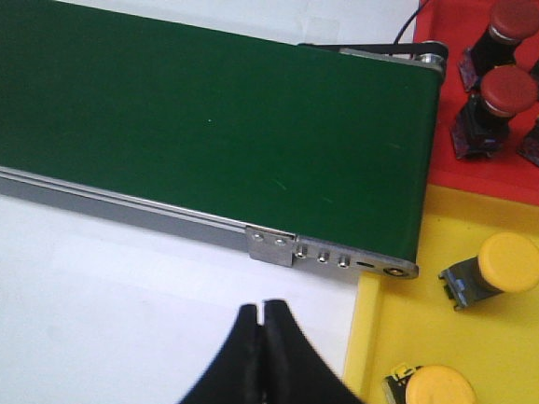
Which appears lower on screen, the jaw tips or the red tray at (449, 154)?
The jaw tips
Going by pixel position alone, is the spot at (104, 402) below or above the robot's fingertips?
Below
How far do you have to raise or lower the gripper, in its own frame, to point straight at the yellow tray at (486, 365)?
145 mm down
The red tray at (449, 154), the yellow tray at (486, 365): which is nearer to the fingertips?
The yellow tray
